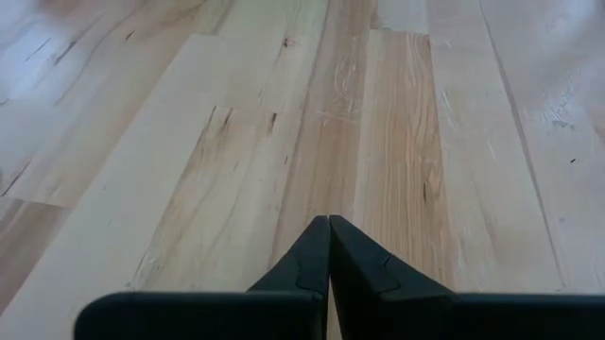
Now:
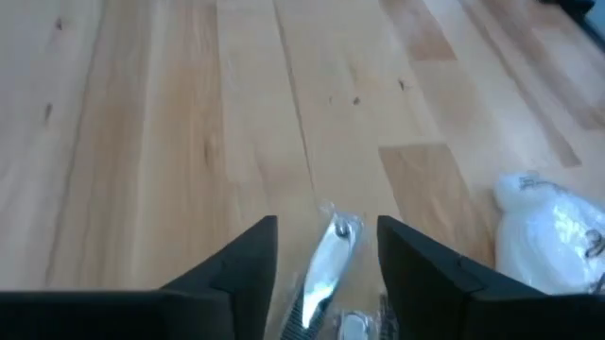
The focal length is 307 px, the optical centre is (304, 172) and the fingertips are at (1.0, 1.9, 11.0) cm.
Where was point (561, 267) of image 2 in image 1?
out of view
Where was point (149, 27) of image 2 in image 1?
[364, 53]
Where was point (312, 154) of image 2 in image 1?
[553, 220]
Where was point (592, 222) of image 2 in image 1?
out of view
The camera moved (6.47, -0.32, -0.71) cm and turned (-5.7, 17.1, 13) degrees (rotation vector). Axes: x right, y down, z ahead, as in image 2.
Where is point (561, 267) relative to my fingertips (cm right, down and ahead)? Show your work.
In image 1: out of view, so can't triangulate
Estimated depth ≈ 12.3 cm
Right of the camera = (x − centre x) × depth ÷ focal length = (561 − 304) × 12.3 ÷ 307 = 10.3 cm
Down from the camera = (y − centre y) × depth ÷ focal length = (267 − 172) × 12.3 ÷ 307 = 3.8 cm
Offset = (right, down, depth) − fingertips = (10.3, 3.8, 12.3) − (1.0, 1.9, 11.0) = (9.3, 1.9, 1.3) cm
Is that point where the fingertips would close? no
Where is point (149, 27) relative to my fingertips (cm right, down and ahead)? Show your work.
In image 1: (364, 53)
Lens distortion: small
Without the rotation = (364, 53) rotated by (5.7, -17.1, -13) degrees = (240, 16)
Parallax in x = 240 − 149 = 91 px
Pixels from centre = 240 − 304 = -64 px
Depth = (focal length × move right − pixels from centre × move ahead) ÷ parallax = (307 × 6.47 − (-64) × (-0.71)) ÷ 91 = (1986.29 − 45.44) ÷ 91 = 1940.85 ÷ 91 = 21.3 cm
Right of the camera ≈ -10.9 cm
Down from the camera ≈ -10.2 cm
Offset = (right, down, depth) − fingertips = (-10.9, -10.2, 21.3) − (1.0, 1.9, 11.0) = (-11.9, -12.1, 10.3) cm
Is that point where the fingertips would close? no
